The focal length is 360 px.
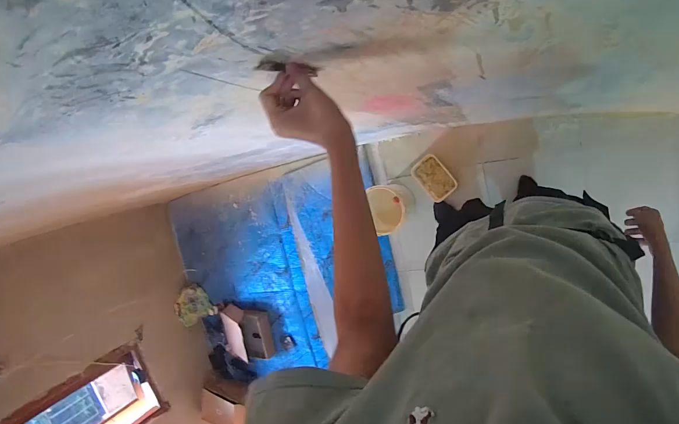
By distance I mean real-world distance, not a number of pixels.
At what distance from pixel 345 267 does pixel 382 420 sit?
0.214 metres

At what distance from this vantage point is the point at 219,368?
233.7 centimetres

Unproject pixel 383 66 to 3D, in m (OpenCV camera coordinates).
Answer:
(0.058, -0.215, 0.494)

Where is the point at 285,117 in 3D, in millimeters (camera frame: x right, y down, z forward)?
(-67, -114, 418)

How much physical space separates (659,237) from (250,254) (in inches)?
70.42

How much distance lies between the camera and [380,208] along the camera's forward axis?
4.413 ft

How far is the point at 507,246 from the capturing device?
36.8cm

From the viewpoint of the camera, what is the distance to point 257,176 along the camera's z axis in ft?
5.745

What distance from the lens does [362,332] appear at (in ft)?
1.235

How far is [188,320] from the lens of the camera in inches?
82.69

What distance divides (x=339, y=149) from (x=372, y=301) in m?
0.183

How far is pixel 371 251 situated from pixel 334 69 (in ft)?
0.836

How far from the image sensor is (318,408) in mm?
246

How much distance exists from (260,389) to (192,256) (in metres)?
2.032

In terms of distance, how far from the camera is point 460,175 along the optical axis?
1332 millimetres

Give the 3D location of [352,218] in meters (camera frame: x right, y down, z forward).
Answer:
(0.015, 0.007, 0.416)

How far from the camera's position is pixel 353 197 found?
16.64 inches

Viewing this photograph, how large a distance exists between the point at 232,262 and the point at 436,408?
6.171 feet
